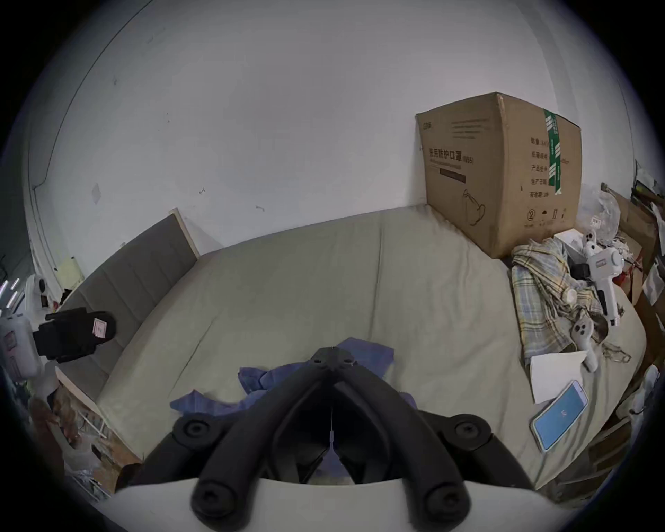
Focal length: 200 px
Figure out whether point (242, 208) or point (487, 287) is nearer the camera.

Point (487, 287).

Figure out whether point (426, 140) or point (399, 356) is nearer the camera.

Point (399, 356).

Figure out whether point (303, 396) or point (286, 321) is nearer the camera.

Point (303, 396).

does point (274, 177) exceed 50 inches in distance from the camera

No.

